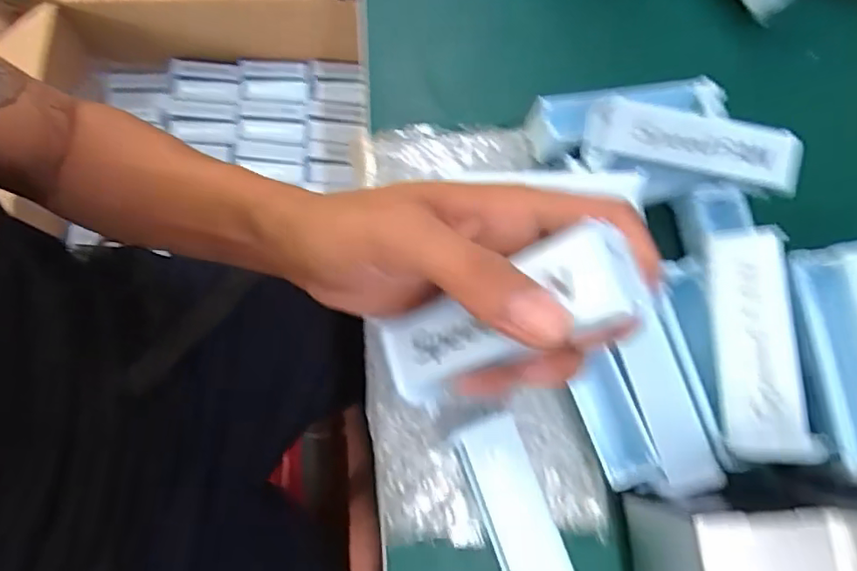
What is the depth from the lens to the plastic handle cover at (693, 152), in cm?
29.5
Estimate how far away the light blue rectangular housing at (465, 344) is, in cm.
21.0
